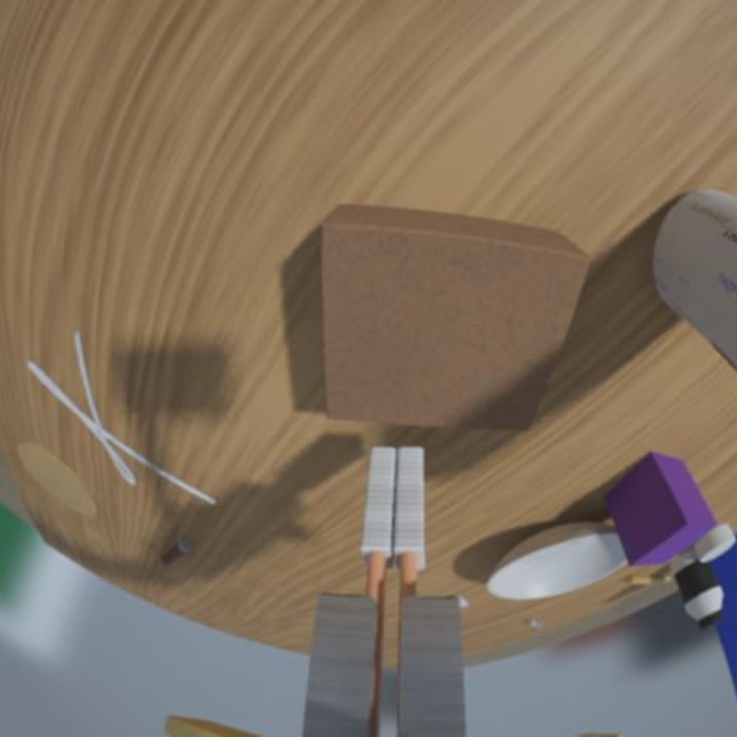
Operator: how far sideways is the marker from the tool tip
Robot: Roughly 19.9 cm left for the marker.
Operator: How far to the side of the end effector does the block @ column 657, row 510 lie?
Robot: About 14.1 cm right.
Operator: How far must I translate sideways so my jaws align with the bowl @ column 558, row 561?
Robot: It's 12.1 cm right.
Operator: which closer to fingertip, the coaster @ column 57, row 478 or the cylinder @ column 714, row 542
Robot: The coaster, it's closer.
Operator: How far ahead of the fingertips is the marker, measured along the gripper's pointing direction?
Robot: About 1.4 cm.
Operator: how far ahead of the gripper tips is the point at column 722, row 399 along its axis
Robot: The point at column 722, row 399: 3.6 cm.
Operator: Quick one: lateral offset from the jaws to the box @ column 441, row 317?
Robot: For the box @ column 441, row 317: 1.4 cm right.
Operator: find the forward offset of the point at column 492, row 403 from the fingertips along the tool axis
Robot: 0.5 cm or so.
